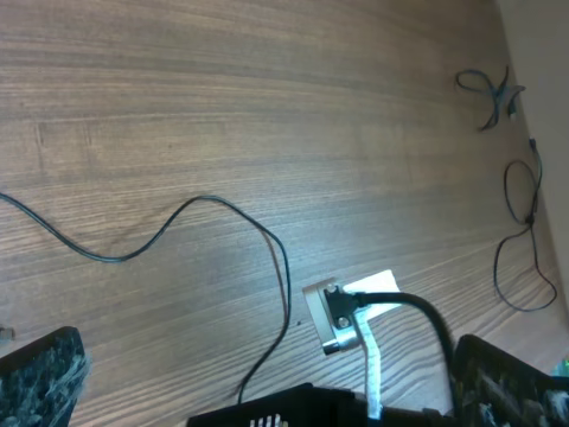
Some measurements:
Q: Need depth of the point at x=116, y=97 from the camera. Give it in inches. Leave out the unit.
A: 13.3
Q: Depth to the point at x=280, y=120, please. Give it in inches. Leave out the unit.
A: 17.5
Q: What's the spatial distance between the point at x=325, y=154 and the point at x=280, y=120? Give it in inches. Leave out the unit.
A: 2.9
Q: Where along the depth axis is the point at x=325, y=154, counting from the camera? Give it in inches. Leave out the unit.
A: 18.9
Q: Out of the point at x=147, y=248 and the point at x=355, y=222, which one is the farther away?
A: point at x=355, y=222
Q: How far from the camera would you say the point at x=106, y=354 is? Give it in inches. Leave out the unit.
A: 11.9
Q: For this image, determine the depth of the point at x=317, y=176. Give it in inches. Leave out the unit.
A: 18.4
